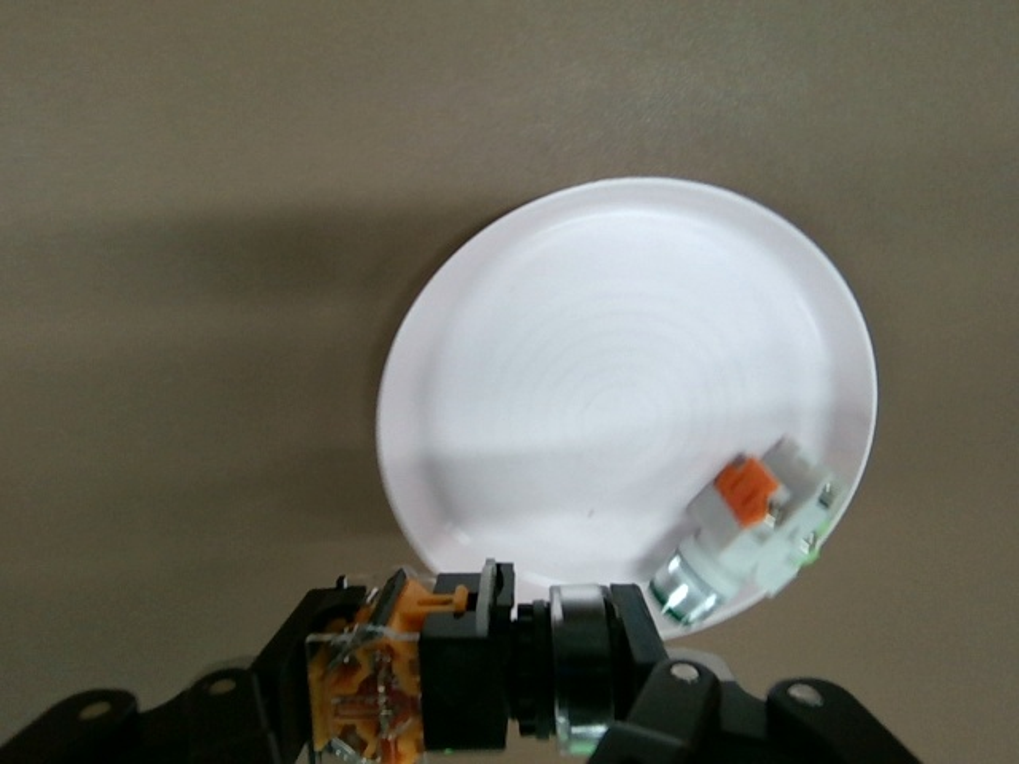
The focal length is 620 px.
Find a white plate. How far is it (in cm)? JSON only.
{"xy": [631, 333], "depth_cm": 23.2}
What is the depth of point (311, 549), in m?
0.260
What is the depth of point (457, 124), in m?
0.210
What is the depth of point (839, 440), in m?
0.237
